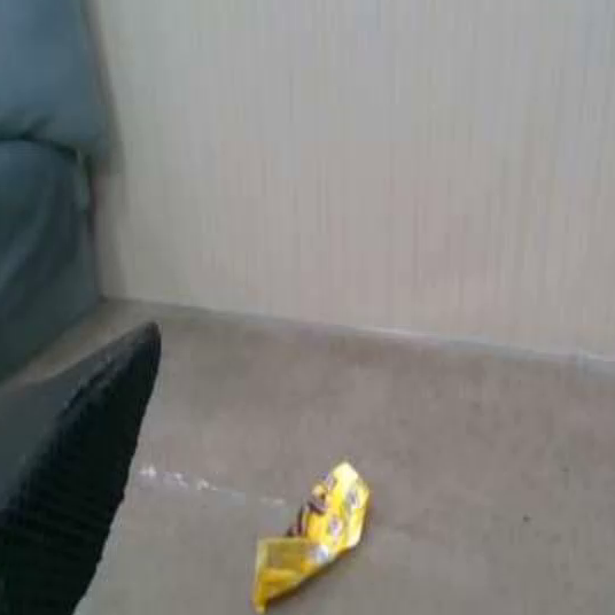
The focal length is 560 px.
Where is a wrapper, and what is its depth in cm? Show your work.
Position in the image: (312, 538)
Endpoints: (252, 598), (367, 483)
Size in pixels = √((367 − 252)² + (598 − 483)²) = 163 px
Physical size ≈ 18.9 cm
Depth = focal length × physical size ÷ size in pixels = 560 × 18.9 ÷ 163 = 64.9 cm
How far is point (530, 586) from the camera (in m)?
0.662
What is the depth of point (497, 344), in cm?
110.7
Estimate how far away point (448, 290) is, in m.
1.097
